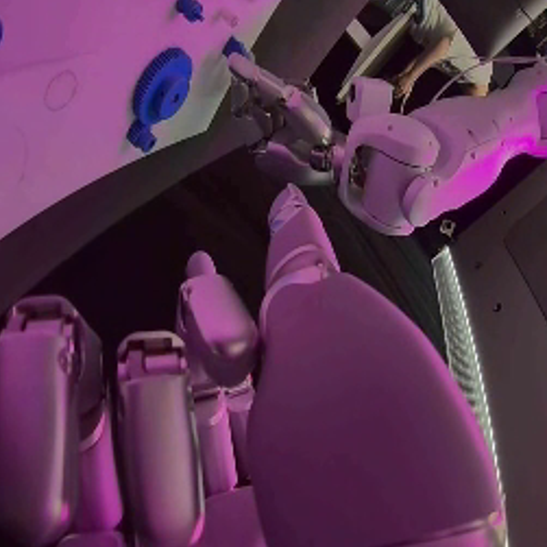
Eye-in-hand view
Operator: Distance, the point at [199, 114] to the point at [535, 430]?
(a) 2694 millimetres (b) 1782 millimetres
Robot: b
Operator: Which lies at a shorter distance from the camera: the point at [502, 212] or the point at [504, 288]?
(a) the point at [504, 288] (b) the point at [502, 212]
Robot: a
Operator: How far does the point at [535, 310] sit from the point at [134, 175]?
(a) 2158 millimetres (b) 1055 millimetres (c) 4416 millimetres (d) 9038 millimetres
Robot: a
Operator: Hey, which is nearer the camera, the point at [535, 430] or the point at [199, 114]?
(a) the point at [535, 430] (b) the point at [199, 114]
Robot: b
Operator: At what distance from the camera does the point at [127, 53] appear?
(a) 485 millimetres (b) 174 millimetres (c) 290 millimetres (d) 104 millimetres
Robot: b
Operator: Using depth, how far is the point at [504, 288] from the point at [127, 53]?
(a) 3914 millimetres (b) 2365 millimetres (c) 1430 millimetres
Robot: b
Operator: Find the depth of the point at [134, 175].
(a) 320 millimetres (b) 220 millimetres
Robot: a
